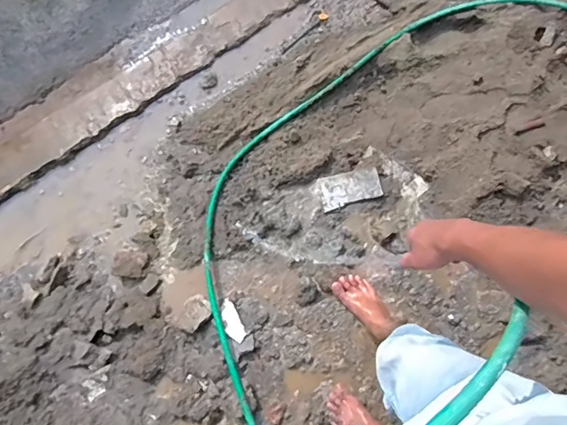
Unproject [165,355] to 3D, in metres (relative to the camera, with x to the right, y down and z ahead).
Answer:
(-0.343, 0.416, 1.397)

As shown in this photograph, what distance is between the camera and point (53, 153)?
5.325 ft

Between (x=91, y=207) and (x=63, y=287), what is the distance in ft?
0.91

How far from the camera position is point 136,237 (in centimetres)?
154.5

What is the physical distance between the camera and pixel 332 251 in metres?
1.43

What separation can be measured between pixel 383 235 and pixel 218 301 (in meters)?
0.53

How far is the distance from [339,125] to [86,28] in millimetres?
1019

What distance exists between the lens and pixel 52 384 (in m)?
1.43

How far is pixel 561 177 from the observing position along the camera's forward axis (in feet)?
4.63

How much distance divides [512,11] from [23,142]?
1717 millimetres

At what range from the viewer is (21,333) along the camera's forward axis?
1.44 meters

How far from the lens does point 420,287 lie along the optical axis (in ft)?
4.54

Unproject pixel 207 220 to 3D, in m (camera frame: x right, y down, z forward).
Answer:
(-0.236, 0.025, 1.482)

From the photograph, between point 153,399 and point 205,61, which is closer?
point 153,399

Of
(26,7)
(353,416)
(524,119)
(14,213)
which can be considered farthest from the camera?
(26,7)

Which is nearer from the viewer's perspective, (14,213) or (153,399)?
(153,399)

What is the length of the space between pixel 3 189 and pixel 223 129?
75.2cm

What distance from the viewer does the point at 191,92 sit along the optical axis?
64.39 inches

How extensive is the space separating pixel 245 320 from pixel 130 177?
64.2 centimetres

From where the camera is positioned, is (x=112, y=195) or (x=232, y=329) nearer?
(x=232, y=329)

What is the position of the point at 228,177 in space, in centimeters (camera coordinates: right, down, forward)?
(-17.6, -11.3, 151.8)

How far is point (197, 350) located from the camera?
1.42 metres

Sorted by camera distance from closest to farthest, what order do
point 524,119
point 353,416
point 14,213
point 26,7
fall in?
1. point 353,416
2. point 524,119
3. point 14,213
4. point 26,7
